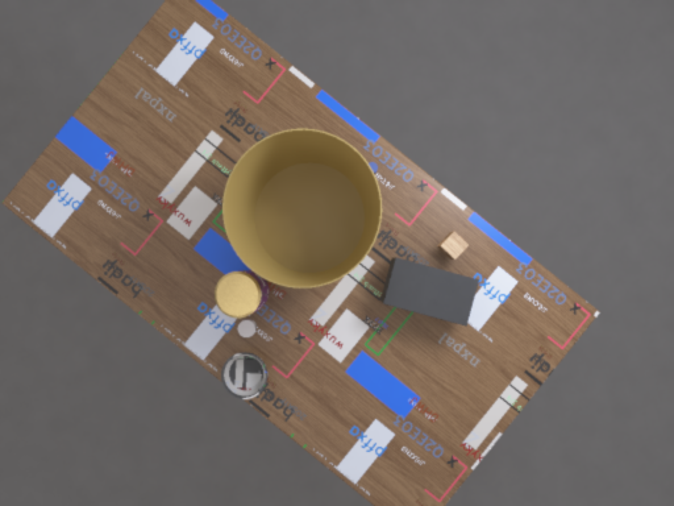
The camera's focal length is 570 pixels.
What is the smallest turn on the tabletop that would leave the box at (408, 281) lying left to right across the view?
approx. 15°
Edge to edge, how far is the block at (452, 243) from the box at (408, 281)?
approx. 2 cm
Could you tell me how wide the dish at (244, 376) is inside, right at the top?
approx. 7 cm
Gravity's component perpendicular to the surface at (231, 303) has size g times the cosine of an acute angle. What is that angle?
approx. 0°
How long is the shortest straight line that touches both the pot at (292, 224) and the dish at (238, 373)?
approx. 15 cm
